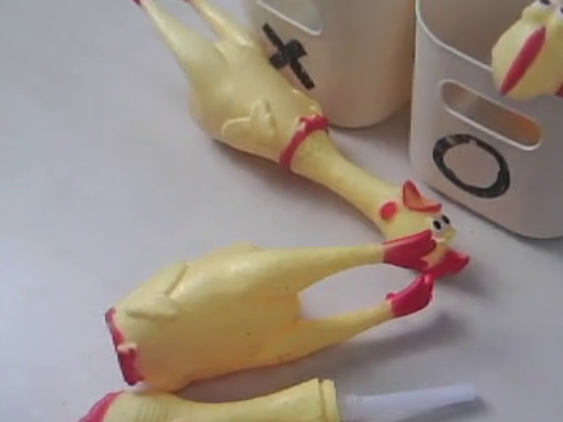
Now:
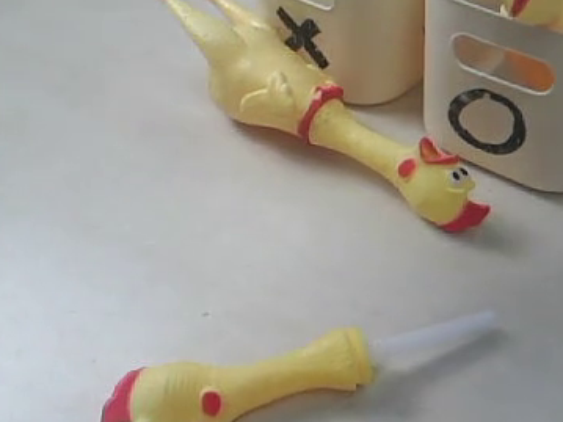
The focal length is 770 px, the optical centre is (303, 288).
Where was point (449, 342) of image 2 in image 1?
[421, 397]
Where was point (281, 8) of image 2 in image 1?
[267, 25]
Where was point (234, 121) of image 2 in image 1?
[214, 140]
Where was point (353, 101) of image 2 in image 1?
[338, 123]
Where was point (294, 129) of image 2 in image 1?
[275, 157]
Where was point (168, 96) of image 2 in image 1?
[148, 105]
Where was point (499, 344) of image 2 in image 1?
[470, 401]
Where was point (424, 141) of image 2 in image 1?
[407, 185]
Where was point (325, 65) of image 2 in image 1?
[310, 86]
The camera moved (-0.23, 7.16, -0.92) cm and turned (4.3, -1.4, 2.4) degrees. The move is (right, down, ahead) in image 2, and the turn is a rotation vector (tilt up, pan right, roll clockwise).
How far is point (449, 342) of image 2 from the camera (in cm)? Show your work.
Match in image 1: (421, 397)
Lens distortion: small
Without the rotation = (421, 397) rotated by (-4.3, 1.4, -2.4) degrees = (448, 452)
Parallax in y = 452 - 342 = 110 px
Pixels from centre = 452 - 288 = 164 px
Depth = (focal length × move down - pixels from centre × move ahead) / parallax = (770 × 7.16 - 164 × (-0.92)) / 110 = (5513.2 - (-150.88)) / 110 = 5664.08 / 110 = 51.5 cm
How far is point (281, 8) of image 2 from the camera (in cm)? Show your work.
Match in image 1: (267, 25)
Lens distortion: small
Without the rotation = (267, 25) rotated by (-4.3, 1.4, -2.4) degrees = (277, 90)
Parallax in y = 90 - 8 = 82 px
Pixels from centre = 90 - 288 = -198 px
Depth = (focal length × move down - pixels from centre × move ahead) / parallax = (770 × 7.16 - (-198) × (-0.92)) / 82 = (5513.2 - 182.16) / 82 = 5331.04 / 82 = 65.0 cm
